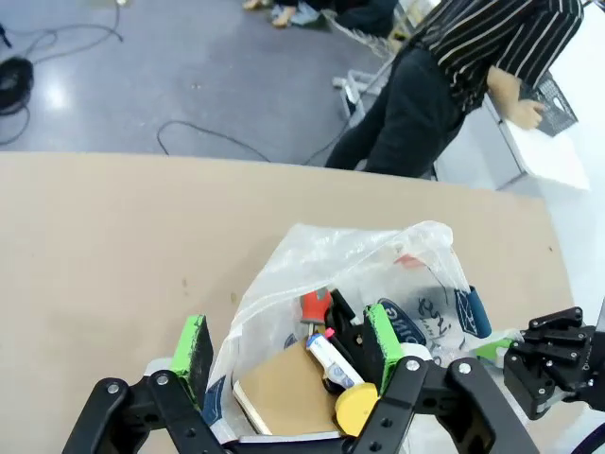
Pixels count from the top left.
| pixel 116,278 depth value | 34.2 cm |
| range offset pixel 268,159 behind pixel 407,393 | 149.9 cm |
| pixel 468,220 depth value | 59.5 cm |
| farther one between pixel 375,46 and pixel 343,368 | pixel 375,46 |
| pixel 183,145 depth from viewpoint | 145.2 cm |
